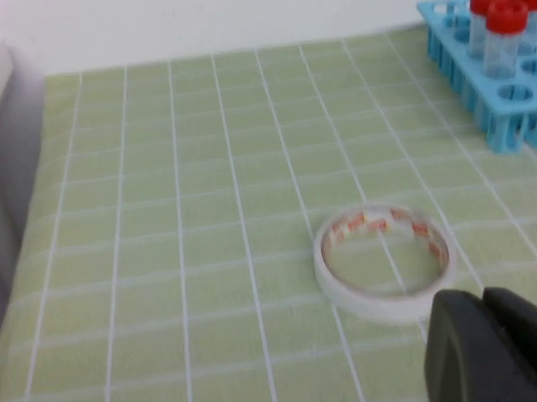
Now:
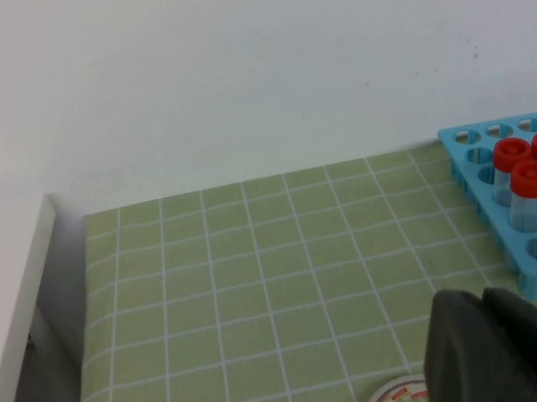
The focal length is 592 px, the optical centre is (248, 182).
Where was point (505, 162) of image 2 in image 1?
[482, 3]
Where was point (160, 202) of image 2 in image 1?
[125, 69]
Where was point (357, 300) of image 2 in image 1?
[321, 149]
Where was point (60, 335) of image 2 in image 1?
[15, 215]
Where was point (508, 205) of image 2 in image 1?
[481, 58]
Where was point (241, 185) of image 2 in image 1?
[211, 58]
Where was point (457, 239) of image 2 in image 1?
[428, 103]
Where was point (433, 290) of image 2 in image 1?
[398, 143]
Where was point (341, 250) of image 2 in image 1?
[308, 110]
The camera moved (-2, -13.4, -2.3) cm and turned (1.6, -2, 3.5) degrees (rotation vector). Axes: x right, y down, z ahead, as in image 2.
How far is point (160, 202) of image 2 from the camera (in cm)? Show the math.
In image 1: (125, 69)
Lens distortion: small
With the camera's turn undone = (125, 69) rotated by (-1.6, 2, -3.5) degrees = (141, 94)
Disparity in y = 94 - 202 = -108 px
Pixels from centre = 94 - 182 = -88 px
Depth = (focal length * move down - pixels from centre * move ahead) / disparity = (592 * (-13.4) - (-88) * (-2.3)) / (-108) = (-7932.8 - 202.4) / (-108) = -8135.2 / (-108) = 75.3 cm
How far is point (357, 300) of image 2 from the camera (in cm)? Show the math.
In image 1: (321, 149)
Lens distortion: small
With the camera's turn undone = (321, 149) rotated by (-1.6, 2, -3.5) degrees = (340, 160)
Disparity in y = 160 - 300 = -140 px
Pixels from centre = 160 - 182 = -22 px
Depth = (focal length * move down - pixels from centre * move ahead) / disparity = (592 * (-13.4) - (-22) * (-2.3)) / (-140) = (-7932.8 - 50.6) / (-140) = -7983.4 / (-140) = 57.0 cm
